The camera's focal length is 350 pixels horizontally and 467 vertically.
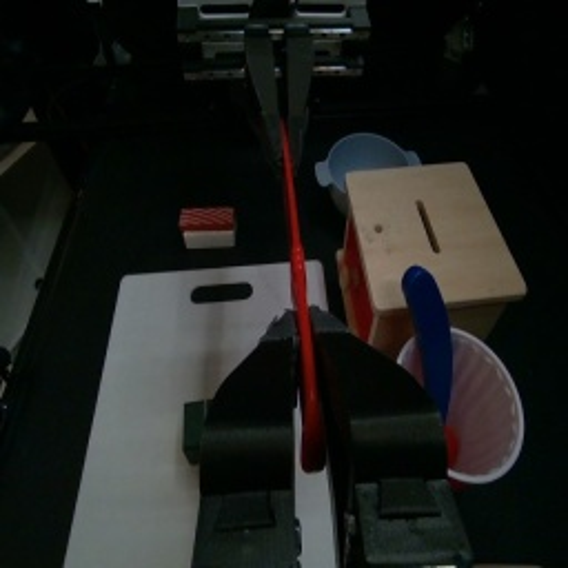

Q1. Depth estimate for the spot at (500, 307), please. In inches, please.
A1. about 12.2 inches

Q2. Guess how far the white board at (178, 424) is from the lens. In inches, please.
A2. about 14.6 inches

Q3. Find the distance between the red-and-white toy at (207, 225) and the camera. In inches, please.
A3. about 18.5 inches

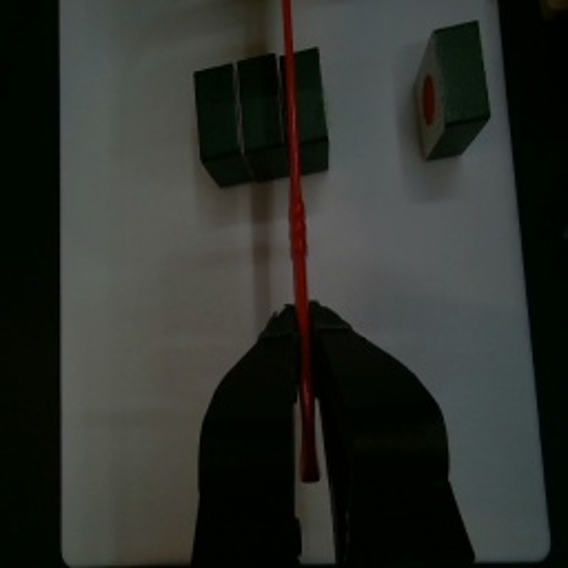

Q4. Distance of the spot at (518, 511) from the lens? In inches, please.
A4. about 7.1 inches

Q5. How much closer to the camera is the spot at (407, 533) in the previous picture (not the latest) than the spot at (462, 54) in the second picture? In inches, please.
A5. 3.8 inches

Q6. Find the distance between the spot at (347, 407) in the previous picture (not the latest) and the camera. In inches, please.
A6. about 3.0 inches

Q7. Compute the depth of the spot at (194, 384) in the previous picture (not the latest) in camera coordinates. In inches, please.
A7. about 15.4 inches

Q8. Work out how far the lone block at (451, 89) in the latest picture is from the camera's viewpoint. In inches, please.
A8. about 6.4 inches

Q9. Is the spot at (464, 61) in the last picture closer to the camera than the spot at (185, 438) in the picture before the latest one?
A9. yes

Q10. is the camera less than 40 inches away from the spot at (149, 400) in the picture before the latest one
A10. yes

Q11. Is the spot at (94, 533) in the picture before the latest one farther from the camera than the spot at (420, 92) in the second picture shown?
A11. yes

